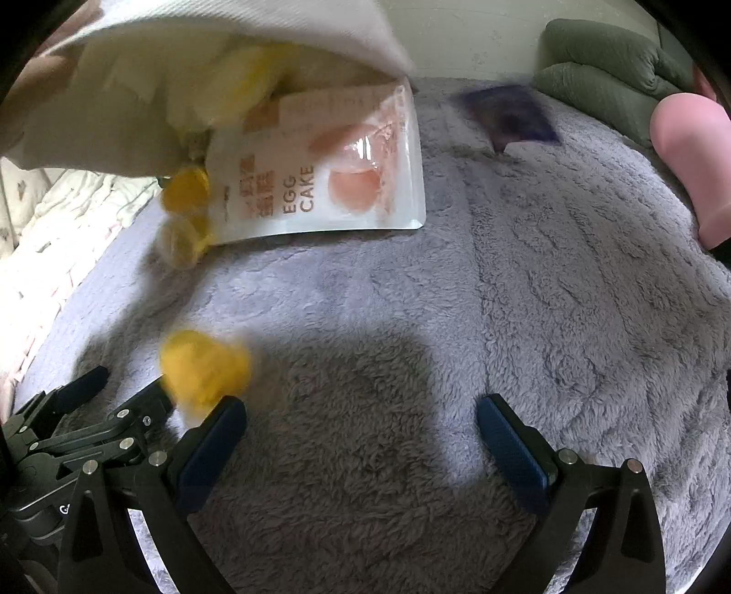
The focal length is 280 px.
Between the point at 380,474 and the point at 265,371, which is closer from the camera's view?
the point at 380,474

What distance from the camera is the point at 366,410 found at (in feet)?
0.357

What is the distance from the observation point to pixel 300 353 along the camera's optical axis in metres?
0.129

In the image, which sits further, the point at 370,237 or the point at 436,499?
the point at 370,237

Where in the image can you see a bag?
(229, 55)

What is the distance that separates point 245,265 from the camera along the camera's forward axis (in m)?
0.173

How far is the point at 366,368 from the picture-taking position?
0.392 ft

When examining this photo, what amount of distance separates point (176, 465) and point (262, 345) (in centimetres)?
8.0

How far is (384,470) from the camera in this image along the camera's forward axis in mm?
94

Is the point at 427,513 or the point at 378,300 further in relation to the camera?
the point at 378,300

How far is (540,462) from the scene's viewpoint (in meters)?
0.060

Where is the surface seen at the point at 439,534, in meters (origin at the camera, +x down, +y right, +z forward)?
(0.077, 0.028, 0.075)

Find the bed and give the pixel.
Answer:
[548,297]

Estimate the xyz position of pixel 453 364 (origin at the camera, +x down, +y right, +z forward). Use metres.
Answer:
(0.020, 0.040, 0.113)

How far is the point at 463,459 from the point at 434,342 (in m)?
0.052

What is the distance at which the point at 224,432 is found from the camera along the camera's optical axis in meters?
0.089

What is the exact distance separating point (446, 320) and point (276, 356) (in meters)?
0.082

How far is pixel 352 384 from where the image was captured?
116mm
